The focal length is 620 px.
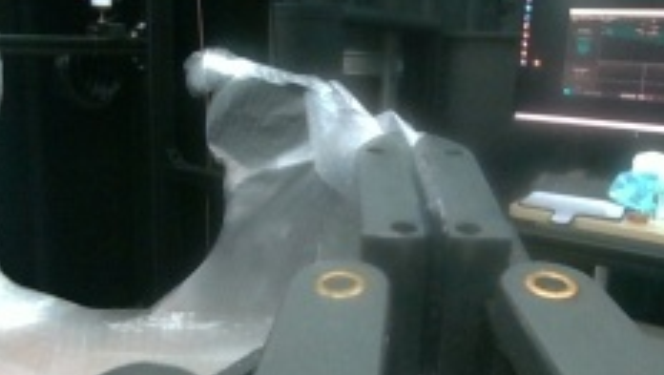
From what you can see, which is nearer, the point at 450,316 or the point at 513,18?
the point at 450,316

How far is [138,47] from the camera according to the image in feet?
4.894

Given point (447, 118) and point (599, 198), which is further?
point (447, 118)

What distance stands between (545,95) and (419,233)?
5.156 ft

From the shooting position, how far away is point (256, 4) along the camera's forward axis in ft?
4.755

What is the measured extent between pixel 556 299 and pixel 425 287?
0.019m

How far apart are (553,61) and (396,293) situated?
1.574 meters

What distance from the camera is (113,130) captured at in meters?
1.532

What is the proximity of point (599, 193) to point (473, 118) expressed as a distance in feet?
2.387

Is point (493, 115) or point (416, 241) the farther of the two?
point (493, 115)

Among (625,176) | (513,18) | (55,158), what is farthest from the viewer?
(513,18)

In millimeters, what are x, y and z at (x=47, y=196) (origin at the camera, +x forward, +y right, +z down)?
(1468, -657, 19)

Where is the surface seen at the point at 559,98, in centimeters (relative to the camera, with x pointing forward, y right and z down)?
(152.6, 57.1, -22.3)

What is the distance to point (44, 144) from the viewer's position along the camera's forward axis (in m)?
1.441

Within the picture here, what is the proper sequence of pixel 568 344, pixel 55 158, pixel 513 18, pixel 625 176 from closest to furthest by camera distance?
1. pixel 568 344
2. pixel 625 176
3. pixel 55 158
4. pixel 513 18

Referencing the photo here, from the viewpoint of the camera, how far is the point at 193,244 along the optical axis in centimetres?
166.4

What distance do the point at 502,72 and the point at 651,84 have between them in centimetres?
55.9

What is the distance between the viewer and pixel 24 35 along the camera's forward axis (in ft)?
4.230

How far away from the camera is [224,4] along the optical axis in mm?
1481

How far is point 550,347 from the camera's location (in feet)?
0.201

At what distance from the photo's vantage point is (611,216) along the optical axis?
117.1cm

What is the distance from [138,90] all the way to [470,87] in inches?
40.71

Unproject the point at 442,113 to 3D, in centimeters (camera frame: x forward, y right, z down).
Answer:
(208.1, 37.4, -25.2)
